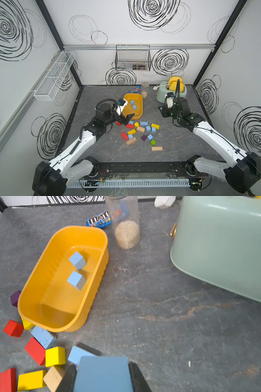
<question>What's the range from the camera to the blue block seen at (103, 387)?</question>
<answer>The blue block seen at (103, 387) sits about 7.6 centimetres away.</answer>
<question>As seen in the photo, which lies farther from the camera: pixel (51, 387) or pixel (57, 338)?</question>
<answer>Pixel (57, 338) is deeper.</answer>
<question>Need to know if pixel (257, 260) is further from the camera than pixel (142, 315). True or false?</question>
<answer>false</answer>
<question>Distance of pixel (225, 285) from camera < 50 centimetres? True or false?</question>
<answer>true</answer>
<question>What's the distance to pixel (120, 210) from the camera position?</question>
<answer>About 29.4 centimetres.</answer>
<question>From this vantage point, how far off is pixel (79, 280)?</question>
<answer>The camera is 33.7 centimetres from pixel (79, 280).</answer>
